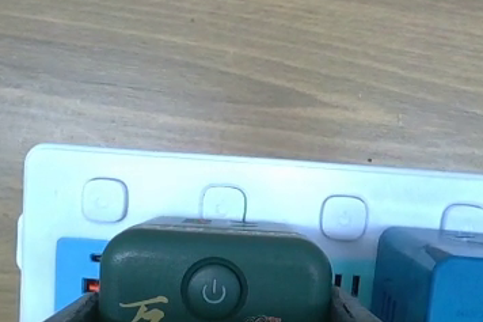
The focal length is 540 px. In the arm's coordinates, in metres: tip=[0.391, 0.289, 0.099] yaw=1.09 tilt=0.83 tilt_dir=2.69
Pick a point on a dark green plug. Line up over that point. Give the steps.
Dark green plug: pixel (213, 305)
Where the gripper would land: (214, 302)
Offset right in the picture: about 0.001 m
Offset up in the picture: about 0.003 m
Picture right, in the arm's axes = (cos(yaw), sin(yaw)) = (cos(1.09), sin(1.09)) = (0.462, 0.887)
Picture up, in the arm's axes = (-sin(yaw), cos(yaw)) = (-0.887, 0.462)
Move = offset right * picture right + offset up * picture up = 0.001 * (0.462, 0.887) + 0.003 * (-0.887, 0.462) = (-0.002, 0.002) m
Target = tip + move = (0.391, 0.289) + (-0.002, 0.002) = (0.389, 0.291) m
Distance to move = sqrt((-0.002)^2 + 0.002^2) = 0.003 m
Lined up already (within 0.02 m)? 0.003 < 0.02, so yes
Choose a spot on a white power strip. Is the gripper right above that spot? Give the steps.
White power strip: pixel (84, 192)
Where the gripper would land: (214, 302)
Offset right in the picture: about -0.048 m
Offset up in the picture: about 0.032 m
Picture right, in the arm's axes = (cos(yaw), sin(yaw)) = (cos(1.09), sin(1.09)) = (0.462, 0.887)
Picture up, in the arm's axes = (-sin(yaw), cos(yaw)) = (-0.887, 0.462)
Move = offset right * picture right + offset up * picture up = -0.048 * (0.462, 0.887) + 0.032 * (-0.887, 0.462) = (-0.051, -0.028) m
Target = tip + move = (0.391, 0.289) + (-0.051, -0.028) = (0.340, 0.261) m
Distance to move = sqrt((-0.051)^2 + (-0.028)^2) = 0.058 m
Lined up (within 0.02 m)? 0.058 >= 0.02, so no
